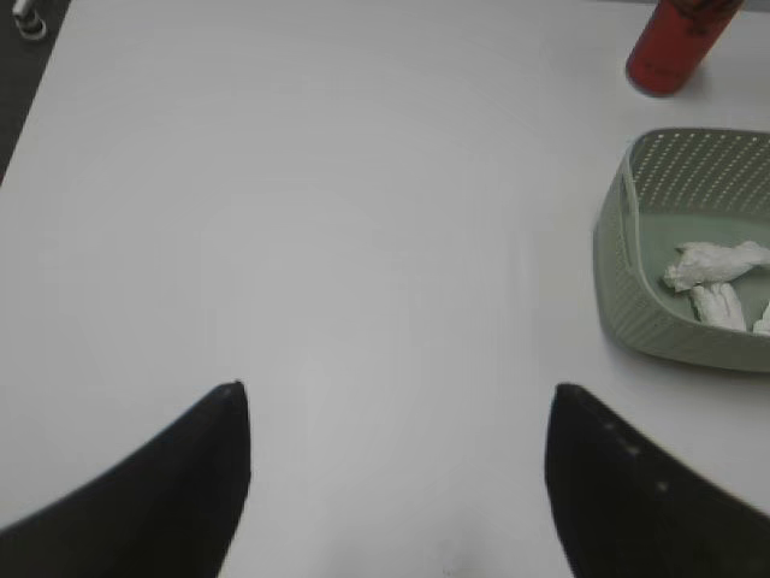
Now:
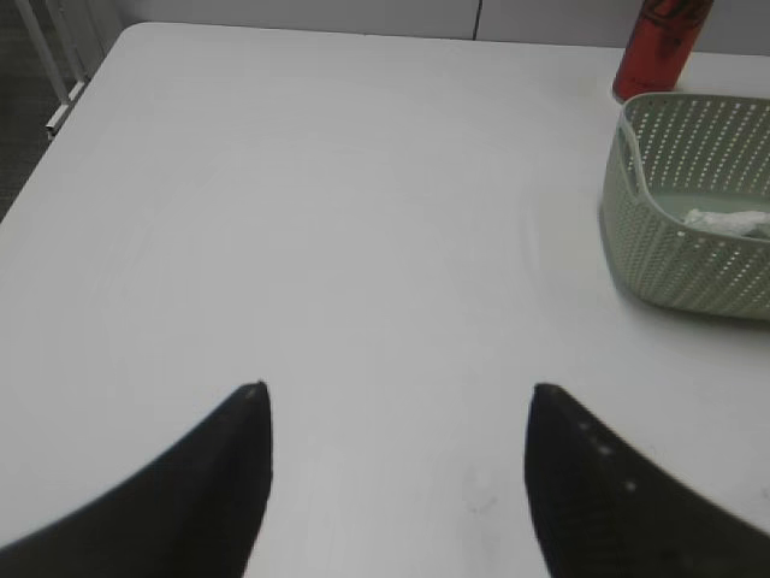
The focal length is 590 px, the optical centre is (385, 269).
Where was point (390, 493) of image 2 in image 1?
[377, 545]
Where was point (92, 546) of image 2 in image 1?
on the gripper
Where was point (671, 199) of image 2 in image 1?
[671, 219]
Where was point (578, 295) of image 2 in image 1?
[565, 338]
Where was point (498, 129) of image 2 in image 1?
[501, 127]
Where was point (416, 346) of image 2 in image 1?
[406, 392]
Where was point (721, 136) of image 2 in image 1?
[730, 164]
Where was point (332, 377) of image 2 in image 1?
[325, 424]
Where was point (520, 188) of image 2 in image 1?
[518, 207]
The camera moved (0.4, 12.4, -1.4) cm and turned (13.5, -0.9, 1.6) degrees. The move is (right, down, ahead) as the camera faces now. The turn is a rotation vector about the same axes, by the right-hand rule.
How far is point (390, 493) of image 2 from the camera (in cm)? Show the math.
Same point in image 1: (377, 545)
Lens distortion: small
Corrected for the turn = (377, 545) rotated by (-13.5, 0.9, -1.6) degrees = (397, 739)
Parallax in y = 739 - 493 = 246 px
Pixels from centre = 739 - 269 = 470 px
Depth = (focal length * move down - pixels from centre * move ahead) / parallax = (590 * 12.4 - 470 * (-1.4)) / 246 = (7316 - (-658)) / 246 = 7974 / 246 = 32.4 cm
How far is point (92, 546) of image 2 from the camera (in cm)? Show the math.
Same point in image 1: it moves with the camera, so can't triangulate
Depth by eye ~ 6.6 cm
